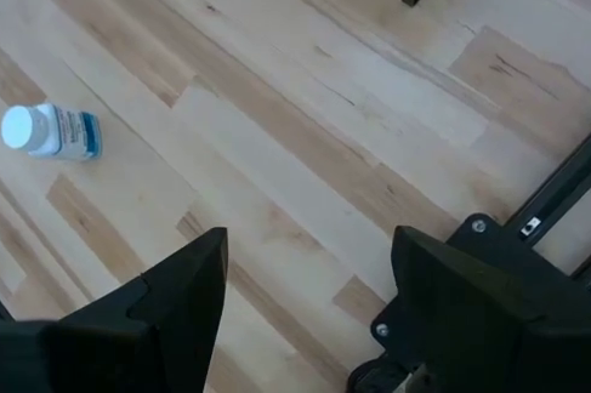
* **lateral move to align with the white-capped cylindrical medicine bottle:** Left by 22.3 centimetres
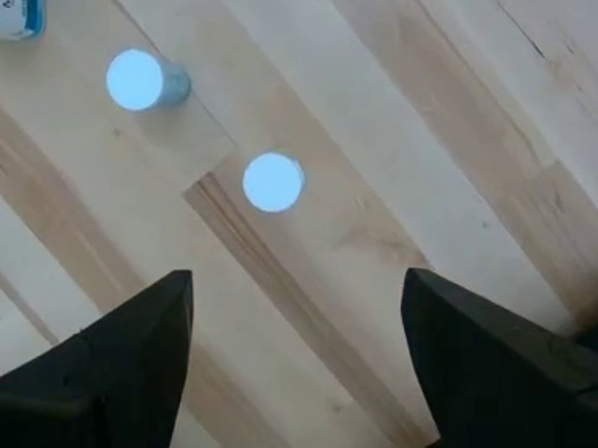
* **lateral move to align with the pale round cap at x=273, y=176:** Left by 0.3 centimetres
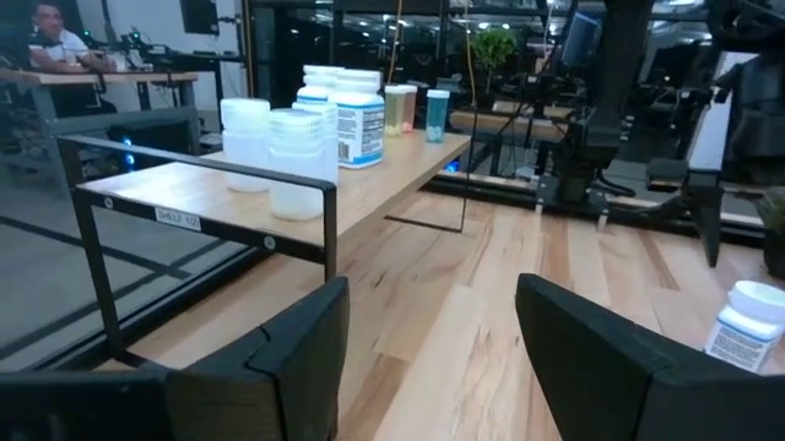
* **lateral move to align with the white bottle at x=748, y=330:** Right by 27.3 centimetres
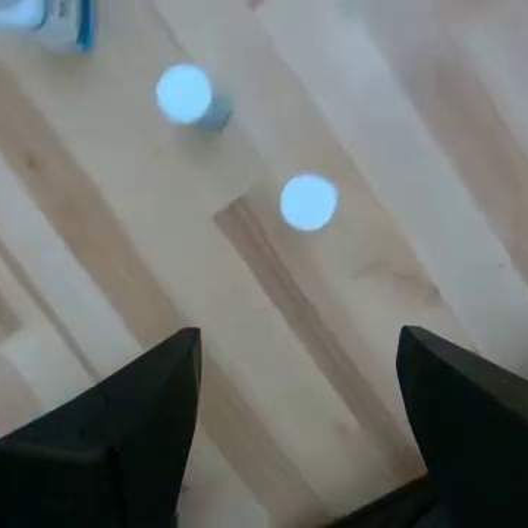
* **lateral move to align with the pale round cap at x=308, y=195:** Right by 1.1 centimetres
